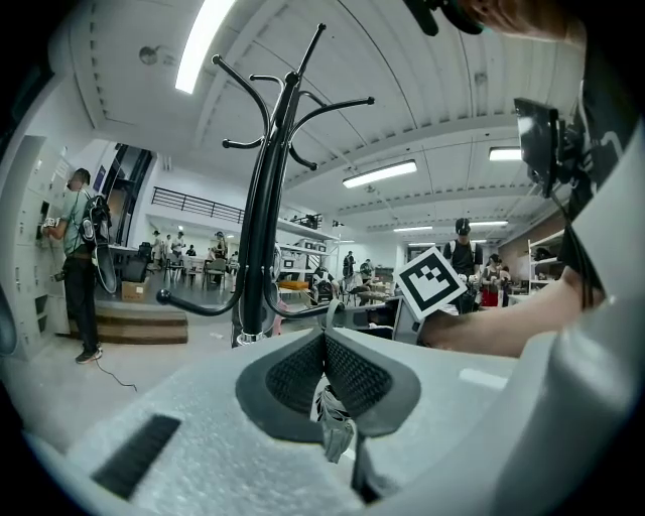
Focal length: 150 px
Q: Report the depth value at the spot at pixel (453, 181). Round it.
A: 228 cm
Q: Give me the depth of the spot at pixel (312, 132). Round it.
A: 173 cm
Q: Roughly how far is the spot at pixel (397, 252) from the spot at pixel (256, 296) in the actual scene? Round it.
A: 497 cm
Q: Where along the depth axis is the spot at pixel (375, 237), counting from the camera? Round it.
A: 482 cm
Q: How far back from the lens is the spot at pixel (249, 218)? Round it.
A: 23 cm
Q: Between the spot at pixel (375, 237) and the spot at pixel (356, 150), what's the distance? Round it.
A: 323 cm
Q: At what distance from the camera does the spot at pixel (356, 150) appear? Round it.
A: 200 cm
